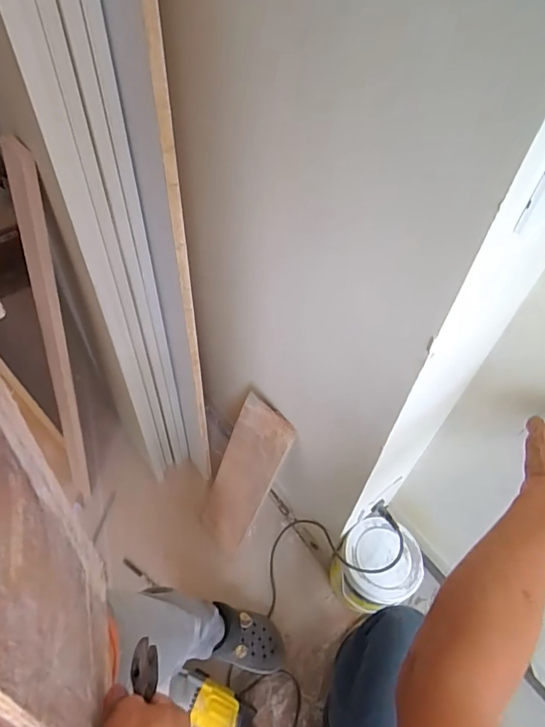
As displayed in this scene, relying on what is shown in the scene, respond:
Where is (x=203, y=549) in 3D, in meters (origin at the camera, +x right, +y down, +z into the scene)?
(-0.183, 0.494, 1.161)

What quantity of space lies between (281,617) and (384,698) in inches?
20.11

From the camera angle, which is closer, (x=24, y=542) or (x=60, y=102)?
(x=24, y=542)

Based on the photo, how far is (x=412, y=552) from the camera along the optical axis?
3.155 feet

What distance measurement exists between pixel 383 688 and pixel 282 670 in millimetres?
482

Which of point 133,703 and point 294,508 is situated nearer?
point 133,703

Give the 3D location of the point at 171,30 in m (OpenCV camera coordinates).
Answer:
(-0.175, -0.573, 0.751)

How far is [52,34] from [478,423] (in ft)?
2.78

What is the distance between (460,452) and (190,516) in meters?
0.73

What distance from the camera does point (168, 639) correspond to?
2.028 feet

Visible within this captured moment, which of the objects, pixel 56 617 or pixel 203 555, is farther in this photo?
pixel 203 555

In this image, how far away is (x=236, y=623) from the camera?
0.96 meters

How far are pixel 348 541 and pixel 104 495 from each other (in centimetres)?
67.8

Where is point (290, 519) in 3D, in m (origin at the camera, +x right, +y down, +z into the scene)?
(0.049, 0.425, 1.190)

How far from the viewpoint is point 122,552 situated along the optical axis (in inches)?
44.95

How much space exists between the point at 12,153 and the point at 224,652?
3.381 feet

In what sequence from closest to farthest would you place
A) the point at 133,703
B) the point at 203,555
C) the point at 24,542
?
1. the point at 24,542
2. the point at 133,703
3. the point at 203,555

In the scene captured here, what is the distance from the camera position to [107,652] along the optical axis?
45.4 cm

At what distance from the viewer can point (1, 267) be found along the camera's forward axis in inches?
69.05

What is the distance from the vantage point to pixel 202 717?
0.89 metres

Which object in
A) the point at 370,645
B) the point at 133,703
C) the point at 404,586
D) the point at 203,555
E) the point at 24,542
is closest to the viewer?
the point at 24,542

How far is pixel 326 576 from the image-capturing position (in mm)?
1113

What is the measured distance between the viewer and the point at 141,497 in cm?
121.9
